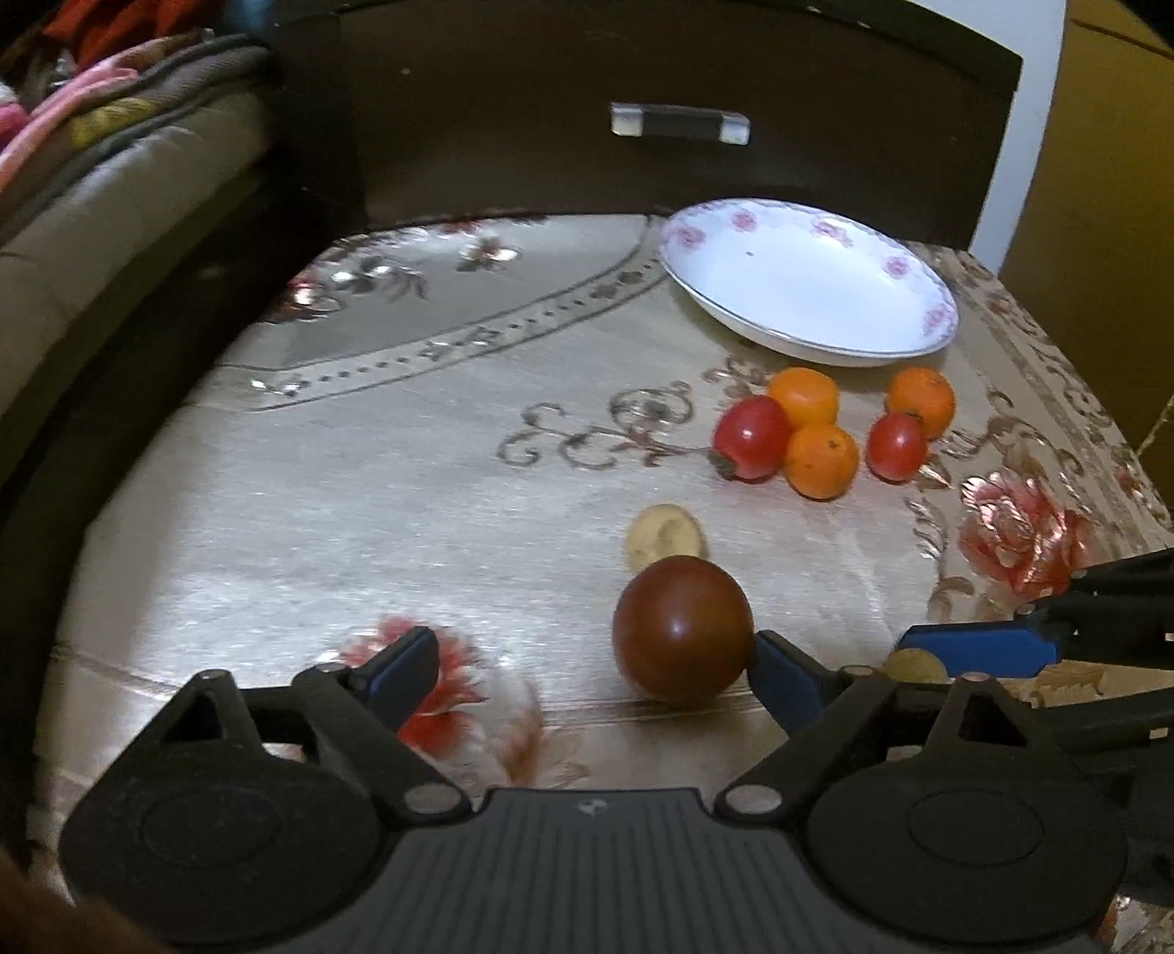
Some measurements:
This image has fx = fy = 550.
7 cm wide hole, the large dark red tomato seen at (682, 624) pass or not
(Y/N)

Y

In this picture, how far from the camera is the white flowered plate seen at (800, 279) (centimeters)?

31.0 cm

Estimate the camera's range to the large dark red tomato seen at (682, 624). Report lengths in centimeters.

12.7 cm

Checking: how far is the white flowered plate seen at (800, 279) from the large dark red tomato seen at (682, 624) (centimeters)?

27.7 cm

